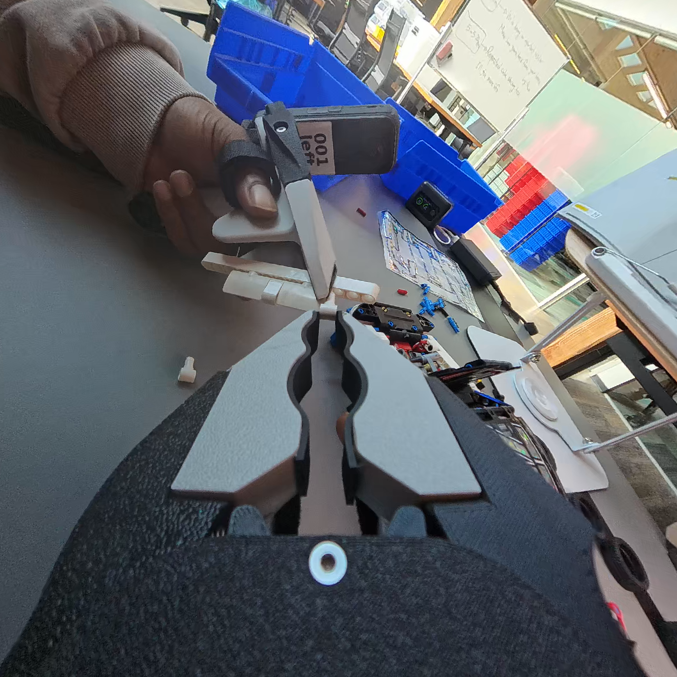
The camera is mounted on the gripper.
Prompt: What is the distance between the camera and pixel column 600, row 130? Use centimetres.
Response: 384.7 cm

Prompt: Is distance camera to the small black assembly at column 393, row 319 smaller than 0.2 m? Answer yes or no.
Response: No

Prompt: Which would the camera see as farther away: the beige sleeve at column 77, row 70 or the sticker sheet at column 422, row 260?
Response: The sticker sheet

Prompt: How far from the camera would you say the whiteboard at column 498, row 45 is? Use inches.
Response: 94.6 in

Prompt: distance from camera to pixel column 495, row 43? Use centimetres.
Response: 239.6 cm

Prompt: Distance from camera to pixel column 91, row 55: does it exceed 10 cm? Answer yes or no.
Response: Yes

